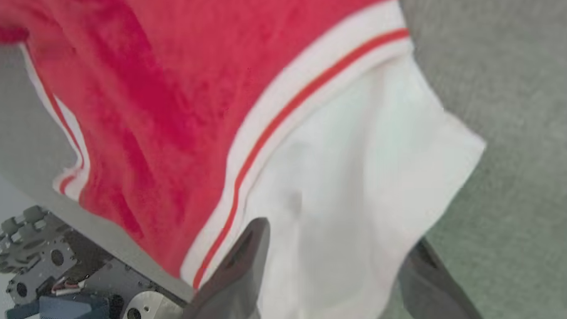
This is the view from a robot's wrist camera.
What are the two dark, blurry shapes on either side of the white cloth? They appear to be the fingers of the gripper.
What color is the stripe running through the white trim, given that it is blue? The stripe in the white trim is not blue but red.
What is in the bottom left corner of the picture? Metal mechanical parts with holes
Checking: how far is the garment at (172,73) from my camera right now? About 160 millimeters.
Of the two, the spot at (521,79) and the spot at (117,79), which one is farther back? The spot at (117,79).
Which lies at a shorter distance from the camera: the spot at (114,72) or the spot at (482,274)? The spot at (482,274).
